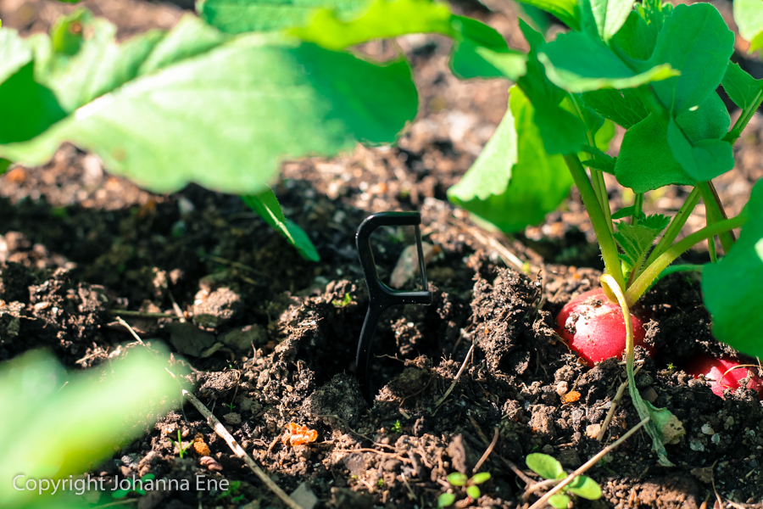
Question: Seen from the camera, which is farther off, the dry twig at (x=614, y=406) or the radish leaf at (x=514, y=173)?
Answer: radish leaf

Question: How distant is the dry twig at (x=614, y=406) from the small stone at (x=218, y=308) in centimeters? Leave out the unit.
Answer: 13

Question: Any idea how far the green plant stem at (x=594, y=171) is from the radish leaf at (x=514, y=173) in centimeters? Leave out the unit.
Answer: 3

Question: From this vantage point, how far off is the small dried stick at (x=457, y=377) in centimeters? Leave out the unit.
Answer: 21

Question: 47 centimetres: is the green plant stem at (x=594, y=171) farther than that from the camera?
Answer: No.

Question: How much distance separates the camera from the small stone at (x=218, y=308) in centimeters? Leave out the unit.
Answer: 24

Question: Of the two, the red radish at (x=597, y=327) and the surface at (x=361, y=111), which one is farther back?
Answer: red radish at (x=597, y=327)

